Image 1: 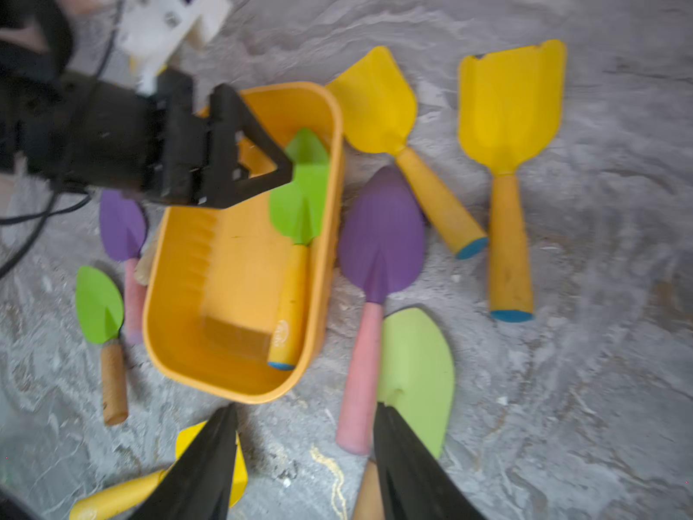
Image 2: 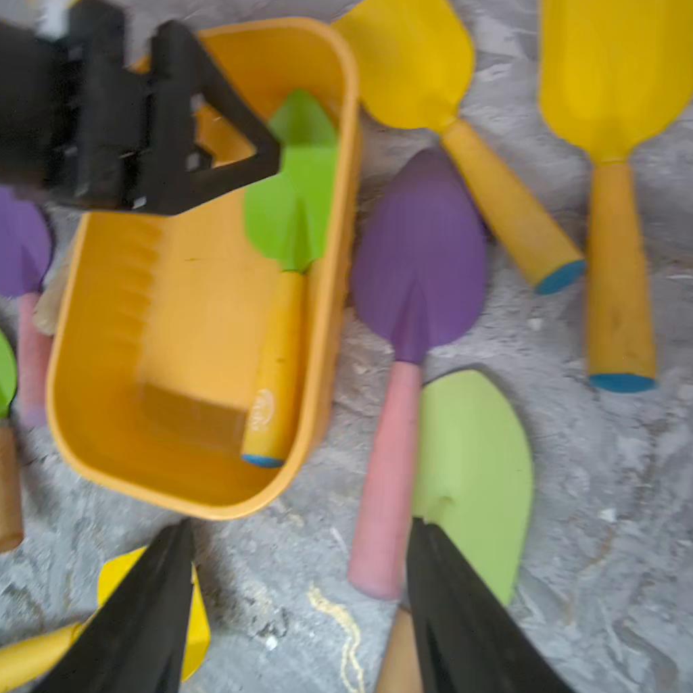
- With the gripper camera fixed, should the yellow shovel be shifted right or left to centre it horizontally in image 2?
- left
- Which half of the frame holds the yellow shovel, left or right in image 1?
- right
